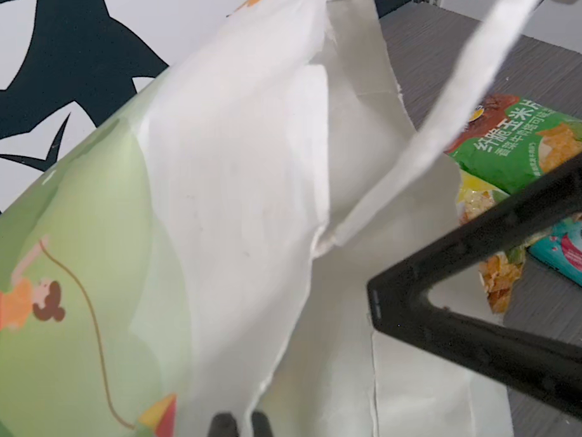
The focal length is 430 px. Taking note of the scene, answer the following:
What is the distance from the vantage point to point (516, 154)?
0.369 meters

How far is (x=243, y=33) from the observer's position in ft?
0.394

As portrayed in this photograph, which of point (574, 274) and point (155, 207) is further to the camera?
point (574, 274)

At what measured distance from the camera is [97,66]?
1.315ft

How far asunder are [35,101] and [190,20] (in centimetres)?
18.1

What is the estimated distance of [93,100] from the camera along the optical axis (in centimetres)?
41.5

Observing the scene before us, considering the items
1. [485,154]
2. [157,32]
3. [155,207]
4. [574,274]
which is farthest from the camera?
[157,32]

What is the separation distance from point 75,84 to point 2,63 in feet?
0.219

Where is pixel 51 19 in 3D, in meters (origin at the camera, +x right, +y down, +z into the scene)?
(-0.217, -0.169, 0.352)

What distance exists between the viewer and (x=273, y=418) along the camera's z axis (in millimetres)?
218

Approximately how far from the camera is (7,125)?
369 millimetres

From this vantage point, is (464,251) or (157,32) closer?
(464,251)

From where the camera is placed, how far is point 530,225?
4.44 inches

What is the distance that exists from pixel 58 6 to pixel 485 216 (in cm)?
39.1

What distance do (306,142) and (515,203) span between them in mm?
54

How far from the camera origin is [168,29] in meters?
0.434

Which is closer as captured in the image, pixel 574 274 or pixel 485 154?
pixel 574 274

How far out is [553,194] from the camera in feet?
0.360

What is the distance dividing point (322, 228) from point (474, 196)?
0.887ft

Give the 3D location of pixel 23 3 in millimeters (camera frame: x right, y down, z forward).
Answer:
(-231, -174, 332)

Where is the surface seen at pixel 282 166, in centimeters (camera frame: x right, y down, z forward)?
(-0.3, -1.2, 10.4)

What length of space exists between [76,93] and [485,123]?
1.271 feet

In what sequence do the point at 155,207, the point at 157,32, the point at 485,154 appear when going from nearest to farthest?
the point at 155,207
the point at 485,154
the point at 157,32
